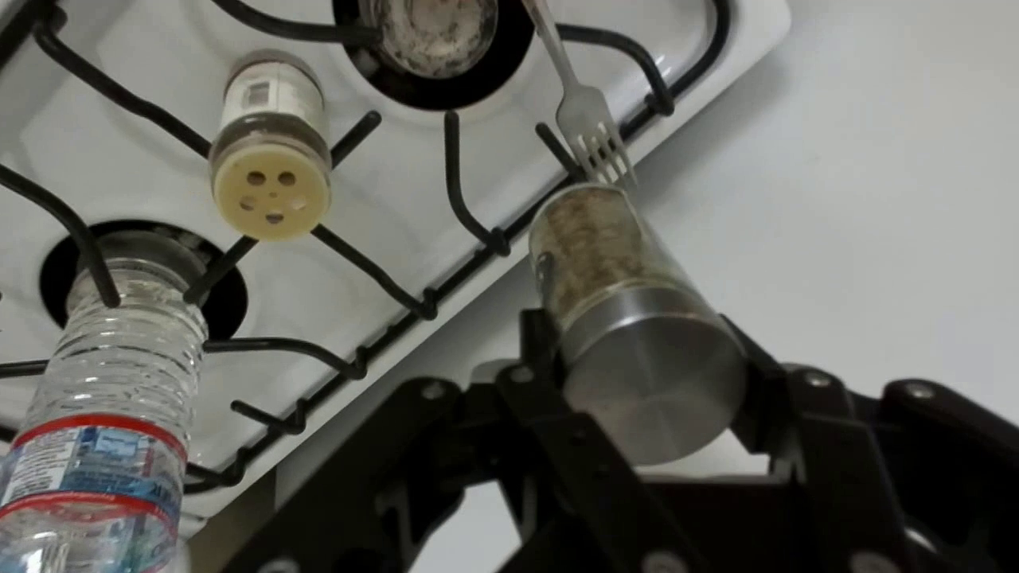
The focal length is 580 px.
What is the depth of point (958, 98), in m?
0.351
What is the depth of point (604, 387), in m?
0.135
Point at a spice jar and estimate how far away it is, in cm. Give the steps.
Pixel: (625, 310)
Edge pixels: (565, 370), (686, 277)
Size in the image = √((686 - 565)² + (370 - 277)²) = 153 px
Physical size ≈ 3.8 cm
Depth = focal length · physical size / size in the image = 580 · 3.8 / 153 = 14.4 cm
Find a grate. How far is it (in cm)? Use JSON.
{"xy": [453, 168], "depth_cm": 28.3}
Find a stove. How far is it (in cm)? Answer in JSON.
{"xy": [382, 202], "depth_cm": 33.8}
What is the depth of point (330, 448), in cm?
47.2
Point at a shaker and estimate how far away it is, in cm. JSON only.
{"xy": [271, 135], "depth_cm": 20.7}
